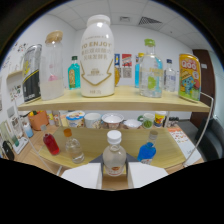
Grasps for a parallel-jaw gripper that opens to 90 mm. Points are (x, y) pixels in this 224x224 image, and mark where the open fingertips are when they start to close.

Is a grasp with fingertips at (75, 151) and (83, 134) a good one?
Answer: No

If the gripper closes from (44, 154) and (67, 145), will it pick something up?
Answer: No

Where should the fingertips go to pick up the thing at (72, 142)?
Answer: [[57, 144], [84, 139]]

